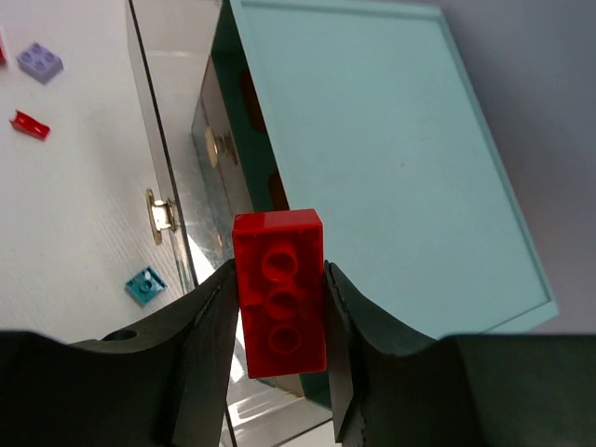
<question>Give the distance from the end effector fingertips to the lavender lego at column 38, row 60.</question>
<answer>Estimated at 45.0cm.</answer>
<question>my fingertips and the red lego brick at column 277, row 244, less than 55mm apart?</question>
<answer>yes</answer>
